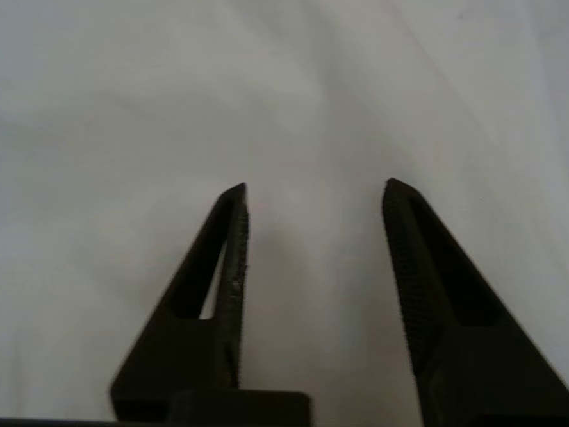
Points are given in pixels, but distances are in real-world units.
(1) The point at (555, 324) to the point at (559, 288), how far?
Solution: 15 millimeters
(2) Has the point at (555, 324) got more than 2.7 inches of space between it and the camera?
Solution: yes
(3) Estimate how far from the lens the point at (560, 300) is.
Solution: 161 millimeters
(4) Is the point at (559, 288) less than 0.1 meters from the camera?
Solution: no
